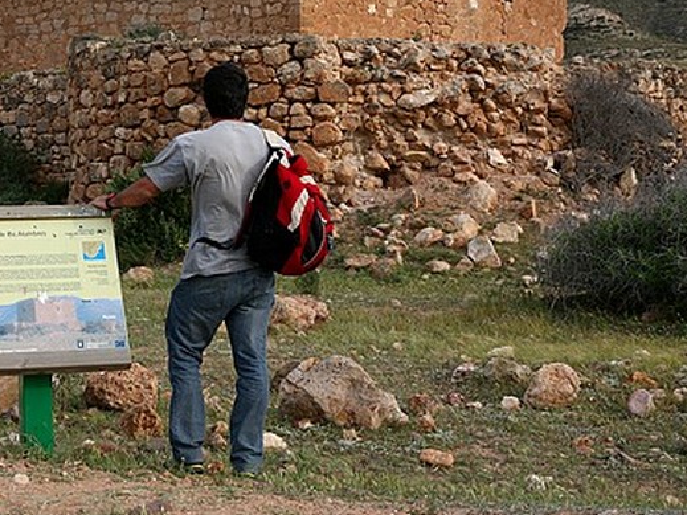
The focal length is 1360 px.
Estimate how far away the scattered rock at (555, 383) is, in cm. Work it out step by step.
Endpoints: (525, 389), (580, 389)
Physical size ≈ 26.0 cm
Size in the image = 580 - 525 = 55 px
Depth = focal length · physical size / size in the image = 1360 · 26.0 / 55 = 642.9 cm
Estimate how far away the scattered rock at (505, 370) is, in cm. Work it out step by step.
Endpoints: (483, 366), (531, 375)
Physical size ≈ 23.9 cm
Size in the image = √((531 - 483)² + (375 - 366)²) = 49 px
Depth = focal length · physical size / size in the image = 1360 · 23.9 / 49 = 663.3 cm
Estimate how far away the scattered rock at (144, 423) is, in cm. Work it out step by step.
Endpoints: (120, 424), (163, 424)
Physical size ≈ 18.2 cm
Size in the image = 163 - 120 = 43 px
Depth = focal length · physical size / size in the image = 1360 · 18.2 / 43 = 575.6 cm
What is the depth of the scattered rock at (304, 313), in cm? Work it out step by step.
Endpoints: (272, 311), (330, 316)
Physical size ≈ 35.6 cm
Size in the image = √((330 - 272)² + (316 - 311)²) = 58 px
Depth = focal length · physical size / size in the image = 1360 · 35.6 / 58 = 834.8 cm
